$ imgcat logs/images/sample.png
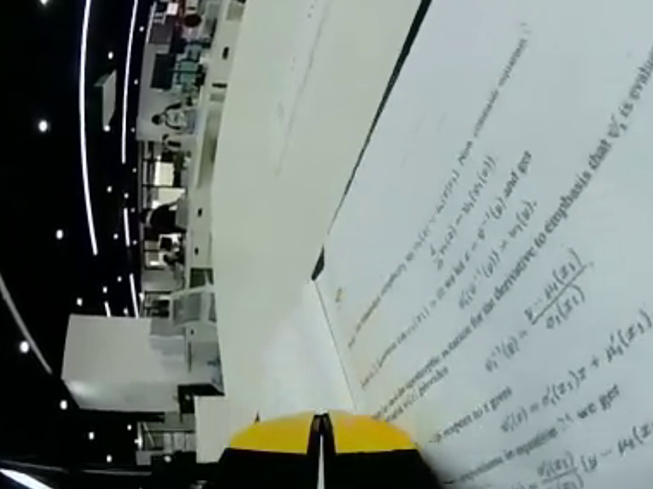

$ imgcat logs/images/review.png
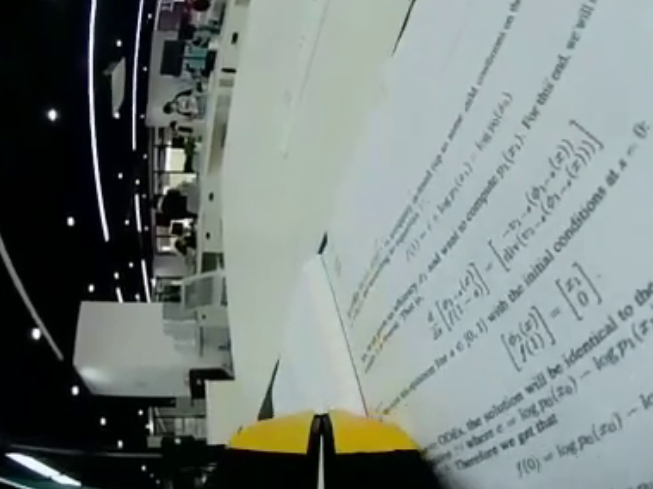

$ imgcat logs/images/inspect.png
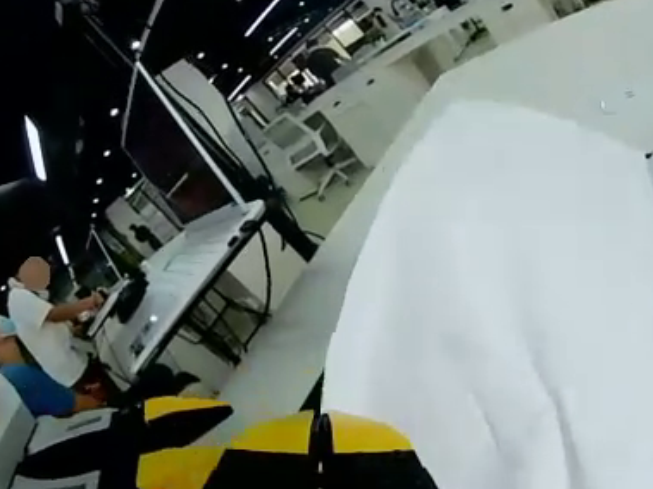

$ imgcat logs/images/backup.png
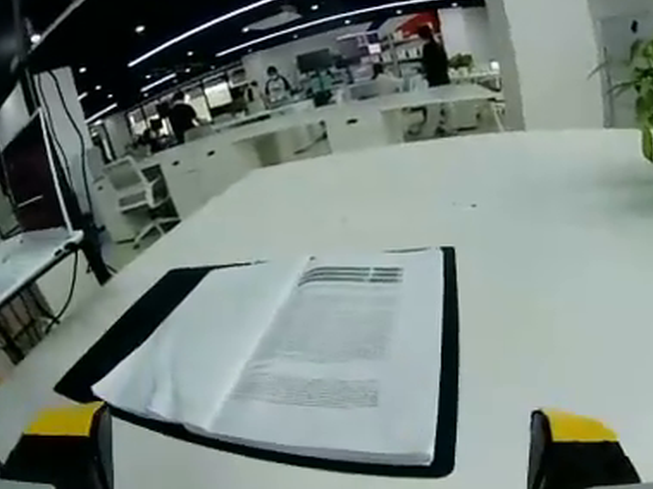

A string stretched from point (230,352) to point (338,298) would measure 13.4 centimeters.
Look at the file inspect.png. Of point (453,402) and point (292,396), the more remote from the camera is point (292,396).
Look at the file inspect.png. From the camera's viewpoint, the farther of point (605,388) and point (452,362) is point (452,362).
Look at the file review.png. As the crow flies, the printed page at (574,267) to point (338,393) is 11.0 centimeters.
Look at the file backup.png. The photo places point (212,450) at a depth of 25.9 centimeters.
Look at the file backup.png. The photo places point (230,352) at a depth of 36.3 centimeters.
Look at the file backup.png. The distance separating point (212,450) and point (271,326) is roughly 15.7 centimeters.
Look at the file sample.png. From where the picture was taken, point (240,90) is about 53.0 centimeters away.
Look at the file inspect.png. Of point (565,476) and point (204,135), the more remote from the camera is point (204,135).
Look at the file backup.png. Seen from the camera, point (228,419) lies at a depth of 27.6 centimeters.
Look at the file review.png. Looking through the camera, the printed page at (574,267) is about 4.8 centimeters away.
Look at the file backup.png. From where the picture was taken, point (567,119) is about 225.0 centimeters away.
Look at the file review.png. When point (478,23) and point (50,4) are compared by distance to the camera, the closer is point (478,23).
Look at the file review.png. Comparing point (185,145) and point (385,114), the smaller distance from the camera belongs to point (385,114).
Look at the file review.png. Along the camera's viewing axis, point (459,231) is 7.7 centimeters out.
